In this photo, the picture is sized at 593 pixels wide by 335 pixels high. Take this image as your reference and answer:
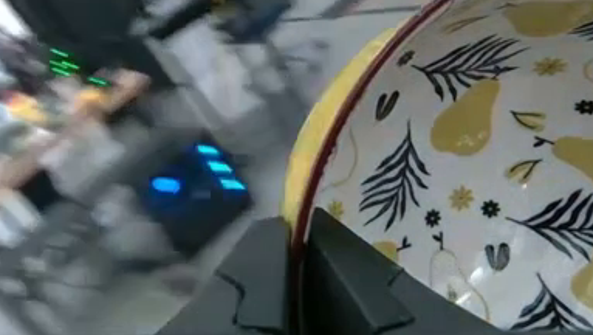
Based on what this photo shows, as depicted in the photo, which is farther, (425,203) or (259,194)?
(259,194)

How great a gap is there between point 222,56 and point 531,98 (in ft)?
10.662

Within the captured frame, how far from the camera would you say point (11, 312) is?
2263 millimetres

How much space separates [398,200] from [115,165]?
7.522 feet

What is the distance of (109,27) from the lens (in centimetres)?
245.6

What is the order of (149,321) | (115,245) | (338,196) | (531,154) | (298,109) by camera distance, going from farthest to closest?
(298,109) → (115,245) → (149,321) → (531,154) → (338,196)

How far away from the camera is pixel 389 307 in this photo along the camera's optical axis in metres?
0.067

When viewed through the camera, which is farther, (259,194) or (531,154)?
(259,194)

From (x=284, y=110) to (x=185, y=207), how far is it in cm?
101.7

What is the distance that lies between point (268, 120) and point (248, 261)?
118.74 inches

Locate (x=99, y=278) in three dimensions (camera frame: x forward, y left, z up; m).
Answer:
(2.666, 1.076, -0.606)

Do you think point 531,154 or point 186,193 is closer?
point 531,154

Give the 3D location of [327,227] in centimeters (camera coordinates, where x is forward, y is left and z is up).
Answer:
(9.6, -0.5, -1.1)

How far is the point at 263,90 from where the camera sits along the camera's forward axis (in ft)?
11.156

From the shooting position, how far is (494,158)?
0.159m

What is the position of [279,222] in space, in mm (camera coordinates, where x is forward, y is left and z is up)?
(99, 4, -11)

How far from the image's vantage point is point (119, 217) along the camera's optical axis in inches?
97.20

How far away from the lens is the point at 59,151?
2280 millimetres

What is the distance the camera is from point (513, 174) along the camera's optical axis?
0.527 feet

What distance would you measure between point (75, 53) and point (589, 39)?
271.4cm

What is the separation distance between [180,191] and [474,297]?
88.07 inches

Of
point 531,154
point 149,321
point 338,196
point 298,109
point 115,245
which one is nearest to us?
point 338,196

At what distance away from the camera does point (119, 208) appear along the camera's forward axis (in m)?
2.398
